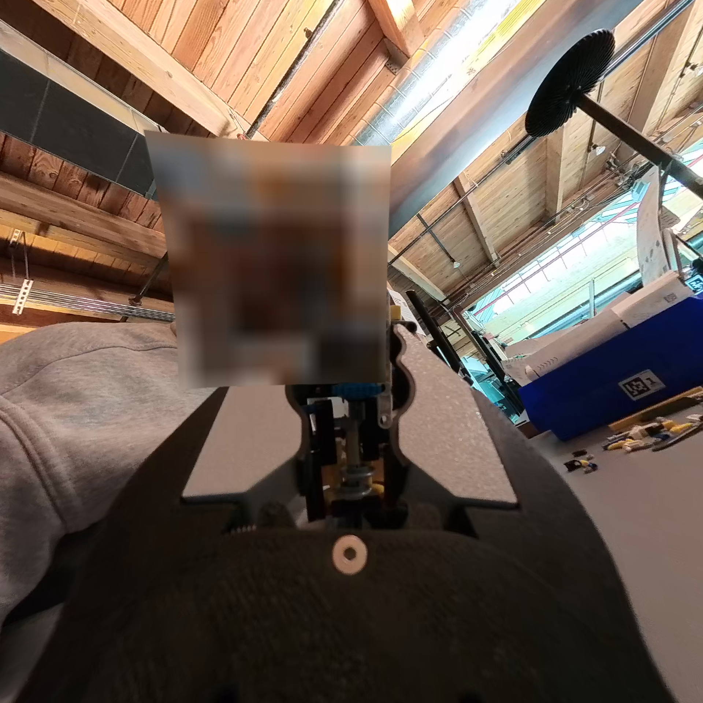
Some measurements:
Query: What's the range from the camera to the surface at (643, 489) (cm)?
Result: Its depth is about 21.6 cm.
Query: which one is more distant the surface at (666, 231) or the surface at (203, 461)
Result: The surface at (666, 231).
Query: depth from camera for the surface at (120, 210)
[cm]
Result: About 241.1 cm.
